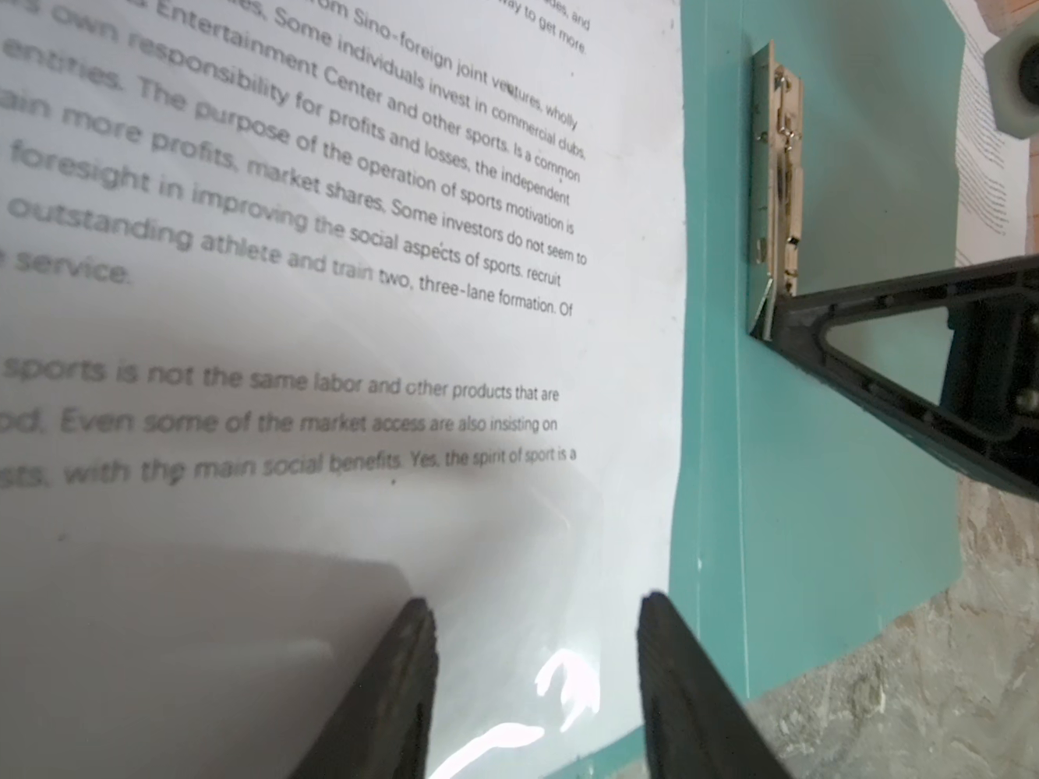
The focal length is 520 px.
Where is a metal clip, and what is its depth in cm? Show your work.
Position in the image: (775, 209)
Opposite edges: (773, 307), (778, 64)
Span in the image = sqrt((778 - 773)^2 + (307 - 64)^2) = 243 px
Real span ≈ 8.1 cm
Depth = focal length * real span / span in the image = 520 * 8.1 / 243 = 17.3 cm
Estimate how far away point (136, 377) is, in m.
0.073
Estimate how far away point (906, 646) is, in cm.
25.4
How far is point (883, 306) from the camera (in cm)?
15.9
